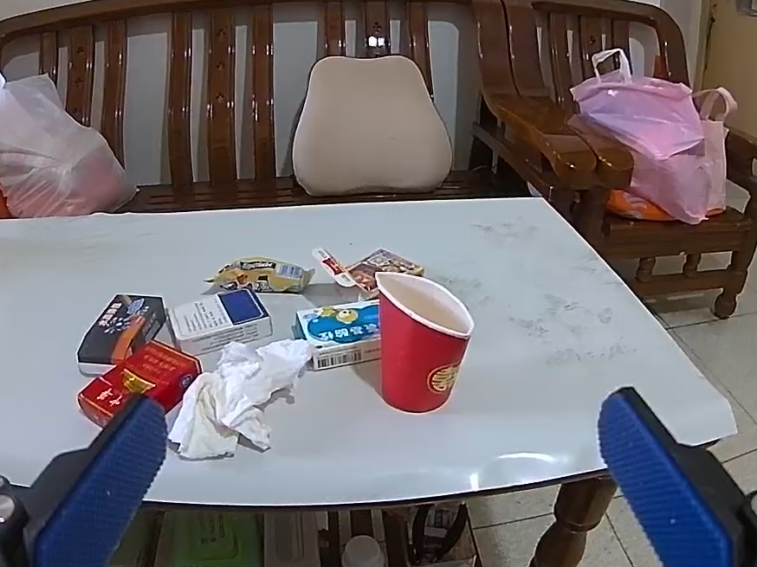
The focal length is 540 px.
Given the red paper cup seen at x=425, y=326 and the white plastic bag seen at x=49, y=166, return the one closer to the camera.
the red paper cup
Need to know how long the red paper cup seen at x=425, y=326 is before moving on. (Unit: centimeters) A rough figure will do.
10 centimeters
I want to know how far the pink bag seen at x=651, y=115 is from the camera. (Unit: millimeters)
1111 millimeters
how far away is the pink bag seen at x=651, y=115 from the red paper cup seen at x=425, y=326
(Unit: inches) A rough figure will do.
41 inches
